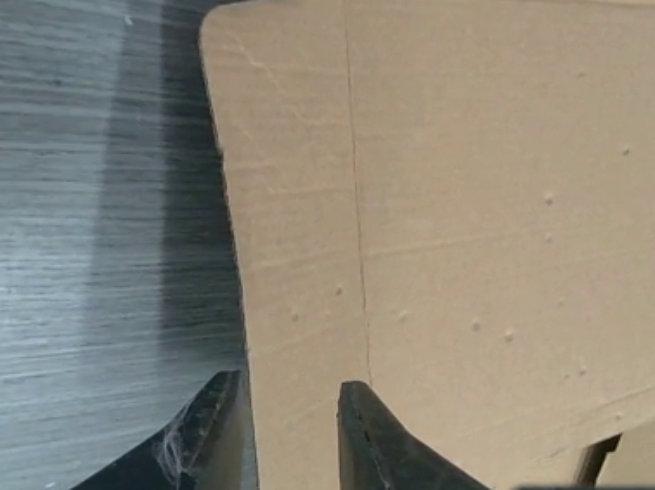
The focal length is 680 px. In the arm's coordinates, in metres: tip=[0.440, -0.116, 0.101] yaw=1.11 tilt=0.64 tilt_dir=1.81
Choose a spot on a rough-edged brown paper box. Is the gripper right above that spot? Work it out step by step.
Rough-edged brown paper box: pixel (538, 168)
Where the gripper would land: (152, 245)
Offset right in the image ≈ 0.144 m
Offset up in the image ≈ 0.012 m
Image right, in the arm's axes = (cos(yaw), sin(yaw)) = (cos(1.11), sin(1.11)) = (0.445, 0.896)
Image up, in the arm's axes = (-sin(yaw), cos(yaw)) = (-0.896, 0.445)
Move = offset right * image right + offset up * image up = 0.144 * (0.445, 0.896) + 0.012 * (-0.896, 0.445) = (0.053, 0.134) m
Goal = tip + move = (0.440, -0.116) + (0.053, 0.134) = (0.493, 0.018) m
Length of the move = sqrt(0.053^2 + 0.134^2) = 0.144 m
Lined up (within 0.02 m)? 0.144 >= 0.02, so no
